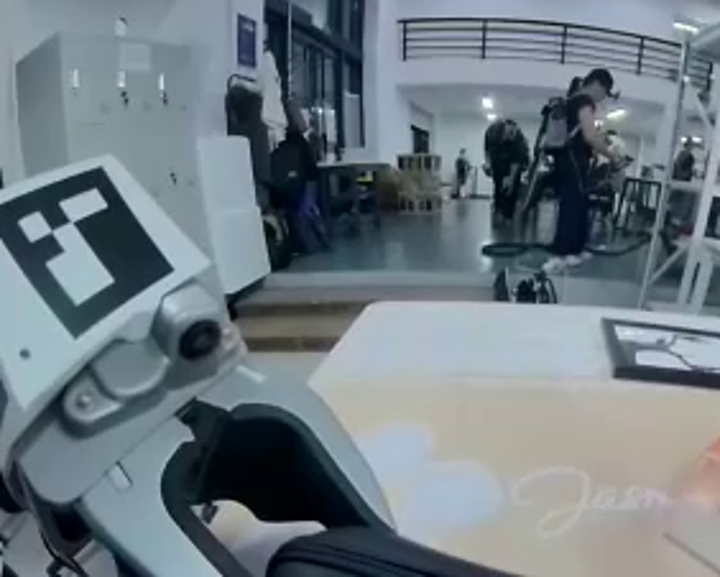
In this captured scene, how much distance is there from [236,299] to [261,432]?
2.55 m

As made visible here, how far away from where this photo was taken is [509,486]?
0.22 meters

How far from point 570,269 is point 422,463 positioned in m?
2.75

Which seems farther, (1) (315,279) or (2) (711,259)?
(1) (315,279)

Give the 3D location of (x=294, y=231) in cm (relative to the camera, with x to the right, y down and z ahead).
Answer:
(-49.2, -43.3, 316.2)

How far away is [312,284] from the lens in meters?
2.65

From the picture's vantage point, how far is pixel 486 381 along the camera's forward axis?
356 mm

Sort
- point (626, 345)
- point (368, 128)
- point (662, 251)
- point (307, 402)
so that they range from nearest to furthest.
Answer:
point (307, 402) → point (626, 345) → point (662, 251) → point (368, 128)

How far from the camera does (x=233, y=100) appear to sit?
2772 millimetres

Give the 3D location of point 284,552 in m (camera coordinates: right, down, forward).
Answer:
(-0.036, 0.097, 0.133)

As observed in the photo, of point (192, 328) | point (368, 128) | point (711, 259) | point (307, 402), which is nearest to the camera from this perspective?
point (192, 328)

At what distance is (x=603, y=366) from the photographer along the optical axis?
351mm

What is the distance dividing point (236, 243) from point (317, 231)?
0.81 metres

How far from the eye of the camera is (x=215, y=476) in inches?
6.95

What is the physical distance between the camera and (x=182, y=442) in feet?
0.47

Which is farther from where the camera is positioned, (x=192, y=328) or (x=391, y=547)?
(x=192, y=328)

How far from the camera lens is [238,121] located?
2819 mm

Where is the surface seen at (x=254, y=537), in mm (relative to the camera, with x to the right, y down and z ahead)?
(-80, 153, 229)

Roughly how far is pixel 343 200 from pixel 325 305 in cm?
168.7

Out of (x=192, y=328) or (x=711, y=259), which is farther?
(x=711, y=259)

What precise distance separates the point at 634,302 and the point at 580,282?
1.389ft

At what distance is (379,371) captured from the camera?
0.41m

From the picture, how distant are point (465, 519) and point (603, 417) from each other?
0.542ft
